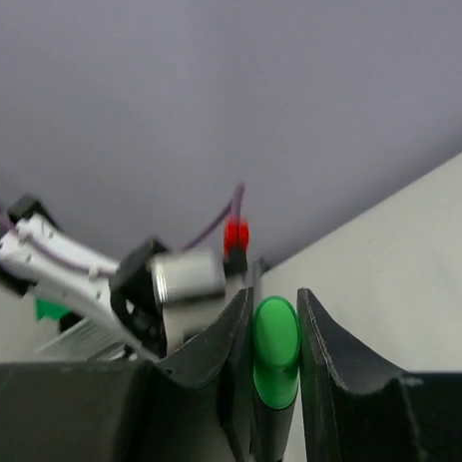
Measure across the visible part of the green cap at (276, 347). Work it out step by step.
Real span ≈ 3.8 cm
Endpoints: (276, 296), (276, 408)
Apparent span = 408 − 296 = 112 px
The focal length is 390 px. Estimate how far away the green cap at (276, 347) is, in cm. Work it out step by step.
Distance = focal length × real span ÷ apparent span = 390 × 3.8 ÷ 112 = 13.2 cm
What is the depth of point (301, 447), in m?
0.481
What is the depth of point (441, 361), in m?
0.444
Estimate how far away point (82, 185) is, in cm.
70.1
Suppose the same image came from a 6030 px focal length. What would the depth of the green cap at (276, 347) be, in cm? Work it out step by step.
Distance = focal length × real span ÷ apparent span = 6030 × 3.8 ÷ 112 = 204.6 cm
